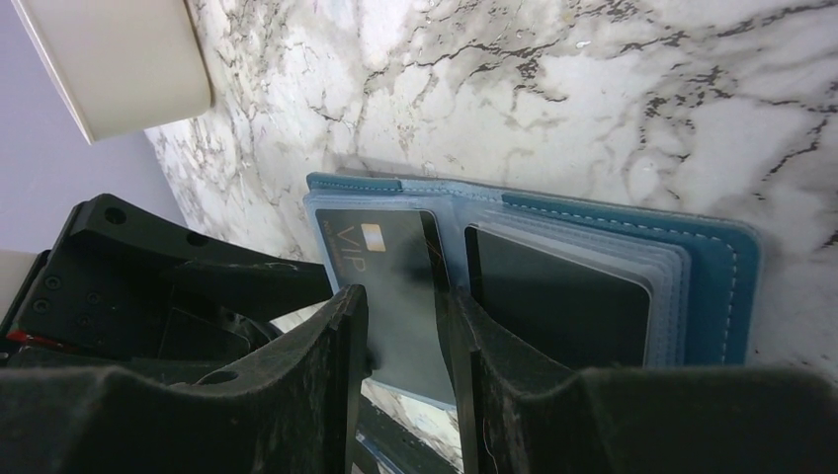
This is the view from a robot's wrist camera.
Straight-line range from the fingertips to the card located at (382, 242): 2.1 centimeters.
